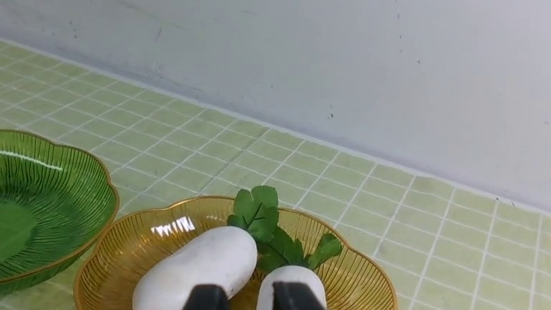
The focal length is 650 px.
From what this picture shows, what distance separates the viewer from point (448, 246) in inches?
27.25

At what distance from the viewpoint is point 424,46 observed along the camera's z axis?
772 mm

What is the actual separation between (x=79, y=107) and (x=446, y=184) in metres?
0.48

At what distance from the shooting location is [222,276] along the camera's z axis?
51.6 centimetres

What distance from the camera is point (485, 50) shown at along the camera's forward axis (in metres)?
0.75

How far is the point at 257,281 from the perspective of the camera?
0.58m

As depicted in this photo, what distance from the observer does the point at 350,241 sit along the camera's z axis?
0.67m

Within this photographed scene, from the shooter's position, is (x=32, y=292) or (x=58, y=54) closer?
(x=32, y=292)

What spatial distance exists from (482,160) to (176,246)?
0.41 meters

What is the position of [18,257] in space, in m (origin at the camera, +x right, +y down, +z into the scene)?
(-0.227, 0.090, 0.564)

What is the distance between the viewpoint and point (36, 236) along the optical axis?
23.35 inches

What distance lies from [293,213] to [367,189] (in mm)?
180

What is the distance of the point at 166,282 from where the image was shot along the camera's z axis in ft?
1.61

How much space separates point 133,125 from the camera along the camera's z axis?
2.689ft

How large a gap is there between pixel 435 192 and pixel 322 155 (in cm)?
14.3

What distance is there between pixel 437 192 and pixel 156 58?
432mm

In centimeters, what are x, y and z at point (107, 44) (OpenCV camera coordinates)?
(-24.9, -16.5, 96.2)

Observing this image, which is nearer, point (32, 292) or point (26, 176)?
point (32, 292)

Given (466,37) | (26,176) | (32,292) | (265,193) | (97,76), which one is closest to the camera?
(32,292)

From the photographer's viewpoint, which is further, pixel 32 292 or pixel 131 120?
pixel 131 120

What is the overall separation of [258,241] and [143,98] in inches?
15.70

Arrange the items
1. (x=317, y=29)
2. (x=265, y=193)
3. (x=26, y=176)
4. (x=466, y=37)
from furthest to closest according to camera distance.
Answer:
(x=317, y=29) > (x=466, y=37) > (x=26, y=176) > (x=265, y=193)

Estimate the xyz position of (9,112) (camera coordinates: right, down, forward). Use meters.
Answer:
(-0.333, -0.053, 0.804)
